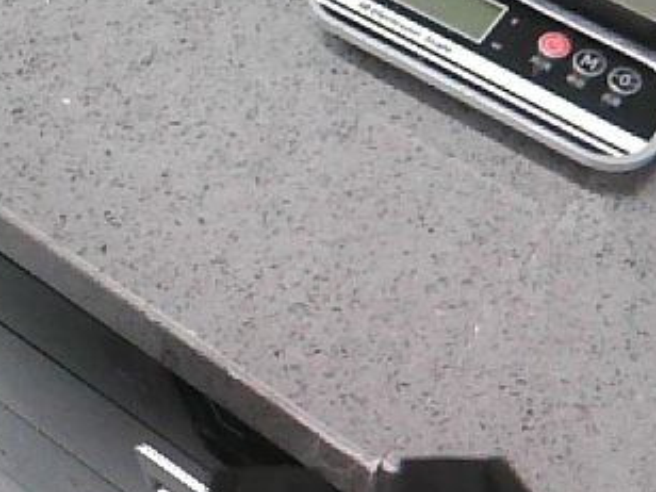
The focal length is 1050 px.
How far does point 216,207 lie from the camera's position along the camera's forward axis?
14.71 inches

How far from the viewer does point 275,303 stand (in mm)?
354

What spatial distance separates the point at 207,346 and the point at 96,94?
115 mm

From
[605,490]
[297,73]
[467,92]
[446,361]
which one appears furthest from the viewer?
[297,73]

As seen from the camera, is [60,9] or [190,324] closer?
[190,324]

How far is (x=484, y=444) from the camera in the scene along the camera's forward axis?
331 mm

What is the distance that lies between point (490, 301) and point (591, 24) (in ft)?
0.379

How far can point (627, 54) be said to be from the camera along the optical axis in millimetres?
385

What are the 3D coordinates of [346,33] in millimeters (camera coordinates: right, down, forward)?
(7, -80, 394)

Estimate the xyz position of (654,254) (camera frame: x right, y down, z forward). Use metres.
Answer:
(0.114, 0.003, 0.367)

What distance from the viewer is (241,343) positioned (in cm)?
34.7

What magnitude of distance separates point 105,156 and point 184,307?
0.070 meters

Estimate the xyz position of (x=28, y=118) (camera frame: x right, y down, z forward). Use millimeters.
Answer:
(-111, -47, 392)

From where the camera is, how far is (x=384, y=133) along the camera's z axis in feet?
1.286

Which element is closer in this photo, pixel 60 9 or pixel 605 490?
pixel 605 490

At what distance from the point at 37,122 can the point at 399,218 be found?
13.9 centimetres

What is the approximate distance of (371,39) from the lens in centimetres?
39.1

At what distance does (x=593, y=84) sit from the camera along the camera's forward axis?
378mm

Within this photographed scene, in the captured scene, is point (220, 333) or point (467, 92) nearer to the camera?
point (220, 333)

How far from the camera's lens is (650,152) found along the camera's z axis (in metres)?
0.363

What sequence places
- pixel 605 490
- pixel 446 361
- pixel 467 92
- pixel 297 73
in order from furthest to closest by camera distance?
pixel 297 73 > pixel 467 92 > pixel 446 361 > pixel 605 490

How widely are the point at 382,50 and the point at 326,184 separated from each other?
0.181 ft

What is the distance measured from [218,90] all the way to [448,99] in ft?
0.289
